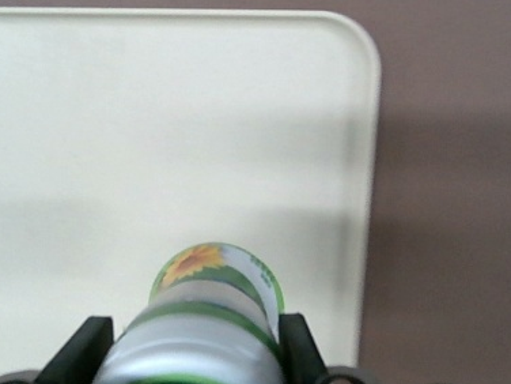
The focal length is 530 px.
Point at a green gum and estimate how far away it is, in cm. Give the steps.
Position in the image: (196, 342)
Edges: (103, 360), (280, 360)
Size in the image = 280 - 103 = 177 px
Actual size: about 4.3 cm
Depth = focal length * actual size / size in the image = 530 * 4.3 / 177 = 12.9 cm
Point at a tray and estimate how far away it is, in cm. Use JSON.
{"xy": [60, 166], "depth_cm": 33.3}
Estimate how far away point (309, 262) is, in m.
0.335
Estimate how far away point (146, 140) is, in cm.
32.5
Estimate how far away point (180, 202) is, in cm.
33.2
